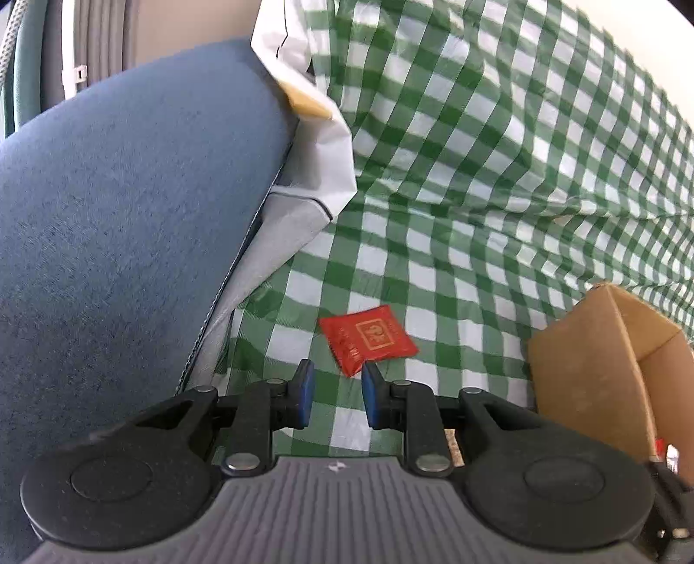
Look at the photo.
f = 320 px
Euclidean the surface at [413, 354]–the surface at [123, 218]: 9.9 inches.
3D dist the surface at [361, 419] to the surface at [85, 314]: 8.0 inches.
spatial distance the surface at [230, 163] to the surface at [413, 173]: 11.8 inches.
